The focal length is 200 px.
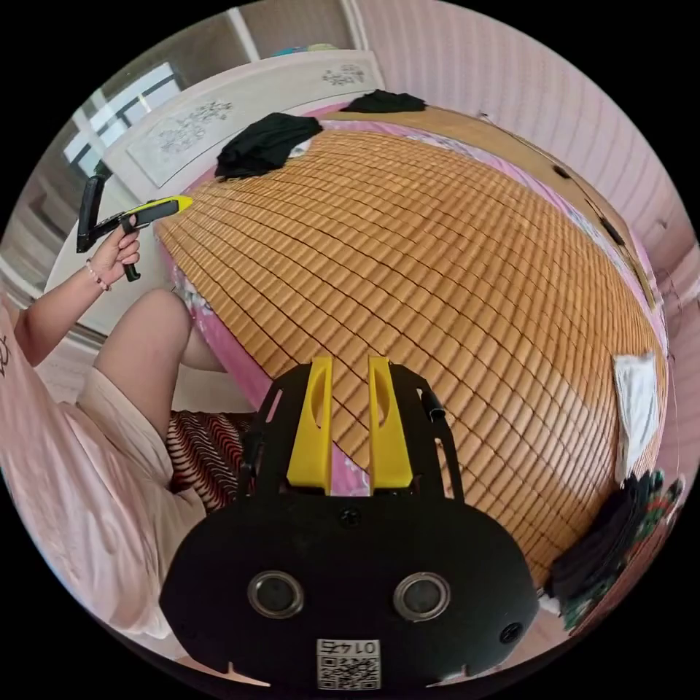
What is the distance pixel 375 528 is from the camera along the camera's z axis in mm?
42

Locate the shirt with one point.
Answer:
[636, 412]
